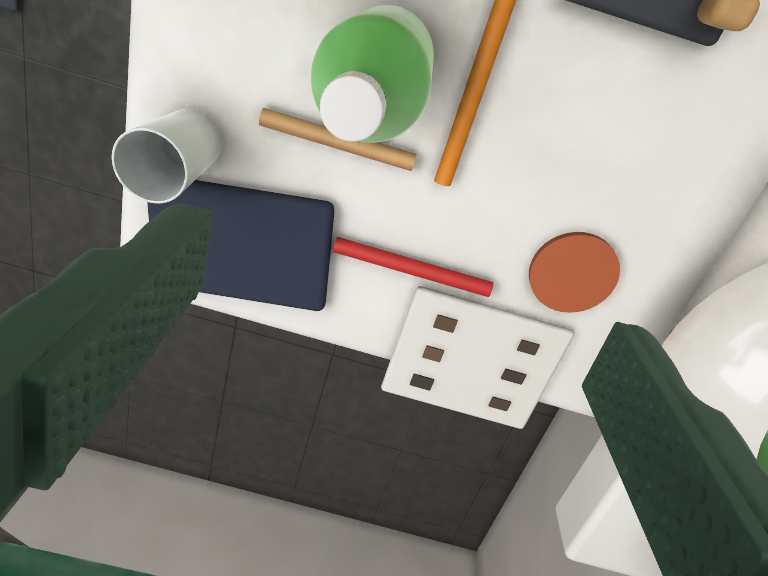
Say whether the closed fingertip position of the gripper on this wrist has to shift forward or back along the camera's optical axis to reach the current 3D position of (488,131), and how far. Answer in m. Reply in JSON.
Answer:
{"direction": "forward", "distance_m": 0.345}

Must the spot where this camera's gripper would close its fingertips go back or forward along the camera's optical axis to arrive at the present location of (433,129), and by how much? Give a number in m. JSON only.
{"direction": "forward", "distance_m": 0.348}

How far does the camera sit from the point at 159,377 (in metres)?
1.781

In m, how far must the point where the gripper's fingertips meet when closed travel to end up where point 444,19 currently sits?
0.379

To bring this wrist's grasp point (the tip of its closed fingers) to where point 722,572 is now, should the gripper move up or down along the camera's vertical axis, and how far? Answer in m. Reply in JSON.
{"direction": "down", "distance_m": 0.041}

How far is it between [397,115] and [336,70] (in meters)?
0.043

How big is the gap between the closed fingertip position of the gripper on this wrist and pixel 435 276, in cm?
40.3

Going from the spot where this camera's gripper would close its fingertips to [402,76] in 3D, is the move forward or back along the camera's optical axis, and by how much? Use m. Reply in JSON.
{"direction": "forward", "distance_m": 0.171}

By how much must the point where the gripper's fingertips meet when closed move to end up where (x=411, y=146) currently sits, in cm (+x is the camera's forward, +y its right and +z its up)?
(35.7, 1.8, 13.1)

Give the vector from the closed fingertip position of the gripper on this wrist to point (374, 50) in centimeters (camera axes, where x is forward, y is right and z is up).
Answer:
(16.4, -1.2, 13.5)

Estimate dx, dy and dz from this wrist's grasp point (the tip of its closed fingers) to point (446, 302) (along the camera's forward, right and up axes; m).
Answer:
(0.420, 0.057, -0.010)

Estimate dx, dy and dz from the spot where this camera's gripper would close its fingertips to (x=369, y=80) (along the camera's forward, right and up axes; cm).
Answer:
(12.7, -1.3, 10.5)

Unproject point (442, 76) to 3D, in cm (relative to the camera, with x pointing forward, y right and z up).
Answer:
(47.2, 4.9, 17.8)

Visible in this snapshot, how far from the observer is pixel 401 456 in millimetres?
1853

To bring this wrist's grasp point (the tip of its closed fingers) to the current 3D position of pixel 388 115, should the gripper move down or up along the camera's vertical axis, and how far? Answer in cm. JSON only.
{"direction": "up", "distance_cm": 10.2}

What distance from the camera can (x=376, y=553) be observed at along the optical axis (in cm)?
192.9

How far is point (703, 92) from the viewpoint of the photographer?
18.12 inches

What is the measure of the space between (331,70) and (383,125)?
0.042 metres

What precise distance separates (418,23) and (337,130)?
0.181 meters

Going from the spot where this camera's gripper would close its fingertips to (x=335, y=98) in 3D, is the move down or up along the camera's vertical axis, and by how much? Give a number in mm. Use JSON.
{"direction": "up", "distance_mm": 97}
